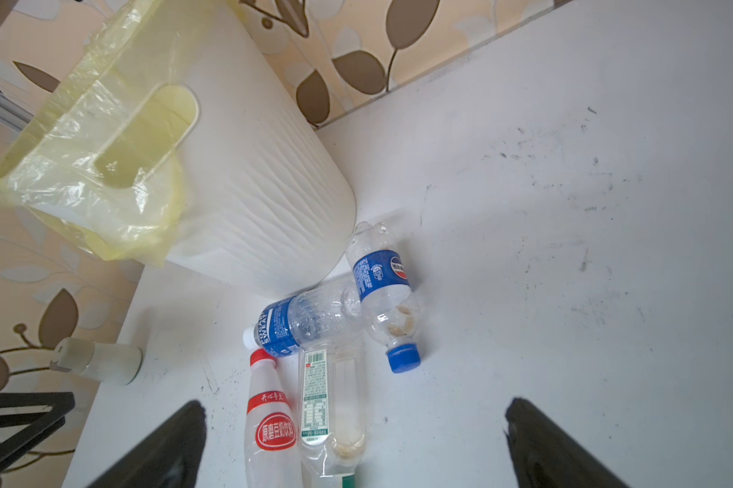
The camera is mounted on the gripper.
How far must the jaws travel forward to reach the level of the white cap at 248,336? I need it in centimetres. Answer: 23.8 cm.
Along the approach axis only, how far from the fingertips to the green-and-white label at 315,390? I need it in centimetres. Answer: 14.2 cm.
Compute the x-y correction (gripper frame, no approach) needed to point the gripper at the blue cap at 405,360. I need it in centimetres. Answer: Right 4.7 cm, down 12.9 cm.
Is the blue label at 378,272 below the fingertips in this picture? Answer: No.
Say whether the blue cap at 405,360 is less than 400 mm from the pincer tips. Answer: Yes.
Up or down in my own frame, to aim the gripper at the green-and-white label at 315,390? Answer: Down.
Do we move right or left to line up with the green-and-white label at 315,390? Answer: Left.
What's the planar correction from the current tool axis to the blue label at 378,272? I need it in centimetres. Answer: Right 2.4 cm, down 7.7 cm.
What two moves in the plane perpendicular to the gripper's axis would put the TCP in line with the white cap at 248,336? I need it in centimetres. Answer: Left 13.7 cm, down 18.2 cm.
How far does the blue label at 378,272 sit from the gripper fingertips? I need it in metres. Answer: 0.228 m.
